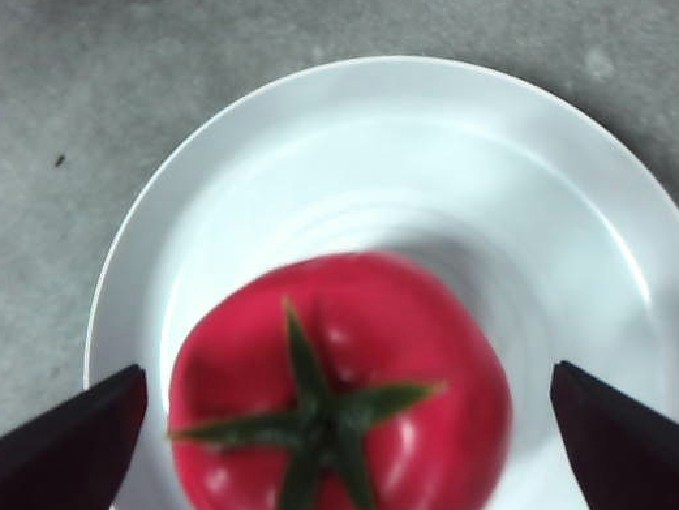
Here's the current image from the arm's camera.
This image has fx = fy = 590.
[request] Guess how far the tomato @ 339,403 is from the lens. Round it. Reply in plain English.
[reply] Seen from the camera, the tomato @ 339,403 lies at a depth of 13 centimetres.
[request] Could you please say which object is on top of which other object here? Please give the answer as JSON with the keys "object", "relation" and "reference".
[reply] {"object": "tomato", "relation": "on", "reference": "plate"}
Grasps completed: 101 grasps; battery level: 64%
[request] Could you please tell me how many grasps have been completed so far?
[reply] 101 grasps
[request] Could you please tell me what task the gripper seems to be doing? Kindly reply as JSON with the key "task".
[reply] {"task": "picking up a tomato from a plate or placing it there"}
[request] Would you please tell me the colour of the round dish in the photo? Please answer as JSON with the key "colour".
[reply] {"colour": "white"}
